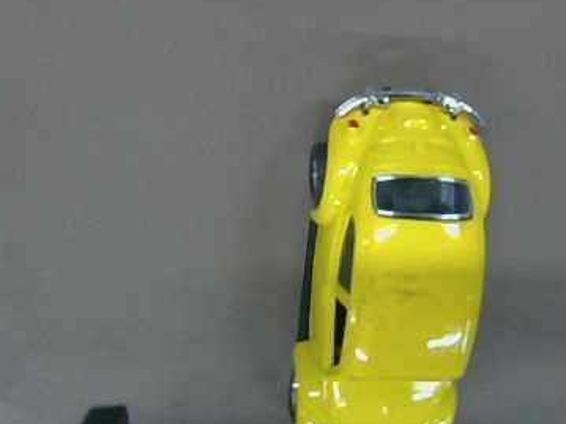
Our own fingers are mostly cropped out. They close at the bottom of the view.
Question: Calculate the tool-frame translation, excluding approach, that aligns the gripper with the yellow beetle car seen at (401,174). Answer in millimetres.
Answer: right: 16 millimetres / up: 49 millimetres

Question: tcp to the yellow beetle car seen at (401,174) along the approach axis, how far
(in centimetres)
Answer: 3.4 centimetres

